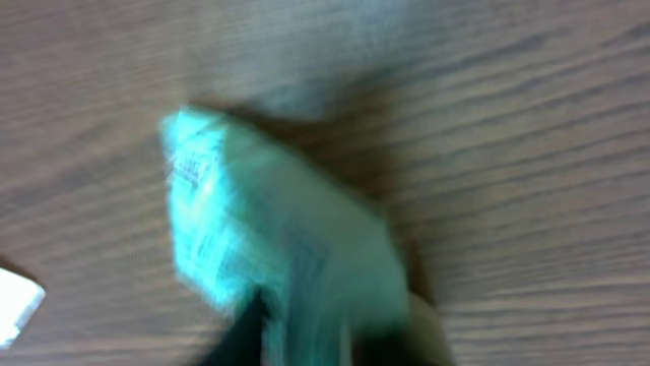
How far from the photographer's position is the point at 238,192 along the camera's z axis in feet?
0.37

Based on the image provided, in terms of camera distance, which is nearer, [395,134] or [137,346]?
[395,134]

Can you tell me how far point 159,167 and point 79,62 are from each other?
5.7 cm

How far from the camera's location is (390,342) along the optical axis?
0.203ft

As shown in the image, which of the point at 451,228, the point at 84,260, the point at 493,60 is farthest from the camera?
the point at 84,260

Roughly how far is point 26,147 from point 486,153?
21.9 cm

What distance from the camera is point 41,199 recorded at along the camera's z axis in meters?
0.17

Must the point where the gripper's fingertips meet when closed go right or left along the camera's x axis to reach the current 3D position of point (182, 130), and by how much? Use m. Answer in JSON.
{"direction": "left", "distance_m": 0.064}

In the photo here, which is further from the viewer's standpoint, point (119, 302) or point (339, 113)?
point (119, 302)

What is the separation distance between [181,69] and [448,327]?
0.18 meters

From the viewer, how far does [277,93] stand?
144 mm

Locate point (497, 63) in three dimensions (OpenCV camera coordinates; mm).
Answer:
(72, -48, 134)

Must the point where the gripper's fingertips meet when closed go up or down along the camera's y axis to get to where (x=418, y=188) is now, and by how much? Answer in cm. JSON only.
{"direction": "up", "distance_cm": 3.2}

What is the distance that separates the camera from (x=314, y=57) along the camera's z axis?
13.9 centimetres

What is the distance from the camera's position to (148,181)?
161 mm

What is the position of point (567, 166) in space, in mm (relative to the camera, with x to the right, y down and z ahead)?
(109, -7, 145)

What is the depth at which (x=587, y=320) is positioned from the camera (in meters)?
0.17

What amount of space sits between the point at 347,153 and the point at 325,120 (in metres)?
0.02

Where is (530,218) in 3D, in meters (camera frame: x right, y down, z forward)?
(0.098, 0.017, 0.153)

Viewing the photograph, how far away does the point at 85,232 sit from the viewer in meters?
0.17

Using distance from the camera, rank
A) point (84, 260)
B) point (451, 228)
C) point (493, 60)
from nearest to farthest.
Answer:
point (493, 60) → point (451, 228) → point (84, 260)

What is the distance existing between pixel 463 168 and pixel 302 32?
9.2cm

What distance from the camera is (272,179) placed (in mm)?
119

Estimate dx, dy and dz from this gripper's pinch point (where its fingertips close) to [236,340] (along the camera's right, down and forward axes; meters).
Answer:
(-0.016, -0.005, -0.032)

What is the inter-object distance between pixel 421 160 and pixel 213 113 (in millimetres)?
96

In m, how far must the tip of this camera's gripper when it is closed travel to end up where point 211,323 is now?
0.12
